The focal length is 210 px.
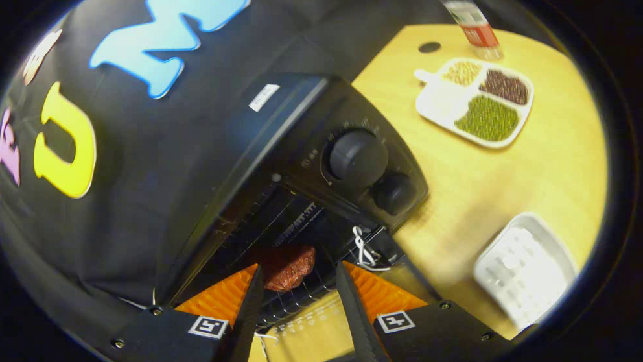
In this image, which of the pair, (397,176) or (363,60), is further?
(363,60)

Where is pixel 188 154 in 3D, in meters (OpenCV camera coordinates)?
(-0.274, -0.063, 0.363)

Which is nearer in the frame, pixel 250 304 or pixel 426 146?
pixel 250 304

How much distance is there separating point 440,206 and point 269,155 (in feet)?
0.651

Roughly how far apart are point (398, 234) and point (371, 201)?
0.099 metres

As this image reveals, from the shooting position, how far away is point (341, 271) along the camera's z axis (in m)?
0.124

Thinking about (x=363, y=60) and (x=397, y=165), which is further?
(x=363, y=60)

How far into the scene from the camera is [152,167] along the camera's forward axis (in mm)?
339

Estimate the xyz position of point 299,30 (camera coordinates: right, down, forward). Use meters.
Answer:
(-0.032, -0.348, 0.316)

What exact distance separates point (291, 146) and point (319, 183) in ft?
0.109

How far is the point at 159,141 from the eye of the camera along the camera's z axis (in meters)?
0.324

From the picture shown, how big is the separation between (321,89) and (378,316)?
12.5 cm

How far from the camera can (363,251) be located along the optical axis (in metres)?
0.185

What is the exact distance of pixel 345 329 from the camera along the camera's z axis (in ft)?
0.658

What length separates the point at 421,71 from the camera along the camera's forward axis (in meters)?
0.282

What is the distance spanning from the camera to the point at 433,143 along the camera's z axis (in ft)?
0.788

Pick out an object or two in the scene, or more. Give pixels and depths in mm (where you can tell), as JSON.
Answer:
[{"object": "black electric oven", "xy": [293, 130], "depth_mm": 101}, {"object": "white tray", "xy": [526, 269]}, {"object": "bottle", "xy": [465, 10]}, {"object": "reddish-brown patty", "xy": [286, 266]}]

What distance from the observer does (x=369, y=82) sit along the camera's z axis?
0.382 m
